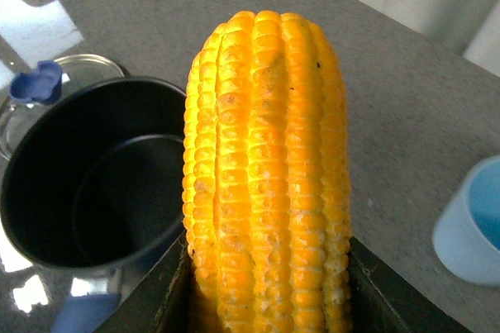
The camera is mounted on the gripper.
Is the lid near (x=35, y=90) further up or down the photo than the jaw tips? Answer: up
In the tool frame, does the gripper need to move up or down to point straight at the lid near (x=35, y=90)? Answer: down
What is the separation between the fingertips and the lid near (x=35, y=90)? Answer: 34.5 cm
